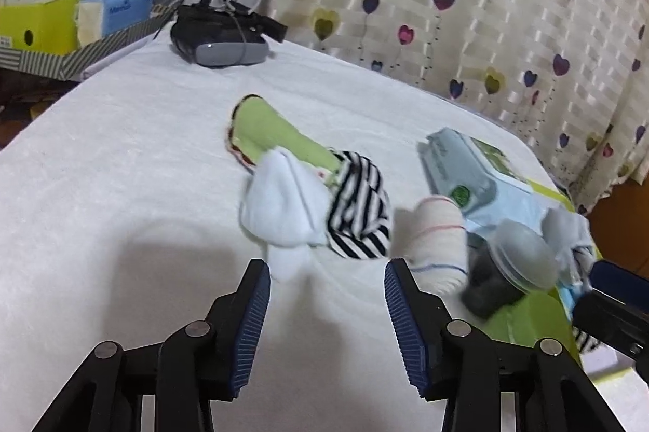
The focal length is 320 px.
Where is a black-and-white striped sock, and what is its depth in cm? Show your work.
Pixel: (360, 208)
Edge pixels: (357, 259), (360, 155)
Size in the image = √((360 - 357)² + (259 - 155)²) = 104 px
Actual size ≈ 8.0 cm
Distance from the camera = focal length × actual size / size in the image = 320 × 8.0 / 104 = 24.6 cm
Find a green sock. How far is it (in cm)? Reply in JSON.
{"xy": [268, 135], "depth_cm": 24.4}
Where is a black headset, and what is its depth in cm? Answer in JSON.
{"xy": [216, 37], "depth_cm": 37.8}
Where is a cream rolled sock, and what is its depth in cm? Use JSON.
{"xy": [435, 241], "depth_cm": 21.3}
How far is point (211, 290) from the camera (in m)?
0.18
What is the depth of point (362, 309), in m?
0.20
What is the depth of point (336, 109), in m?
0.41
